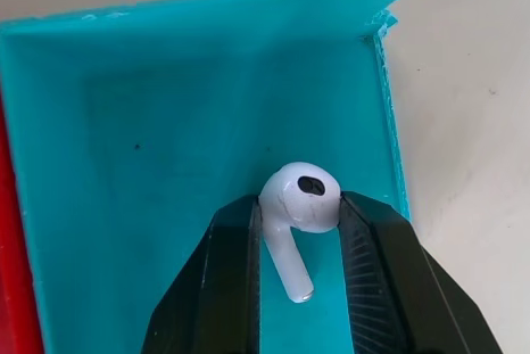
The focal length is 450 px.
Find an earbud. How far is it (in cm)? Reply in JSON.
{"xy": [300, 195], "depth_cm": 9.6}
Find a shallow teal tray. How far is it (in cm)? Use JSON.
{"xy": [129, 149], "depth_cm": 11.0}
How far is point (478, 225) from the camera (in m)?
0.126
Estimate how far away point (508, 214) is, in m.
0.127
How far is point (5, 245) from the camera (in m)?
0.082
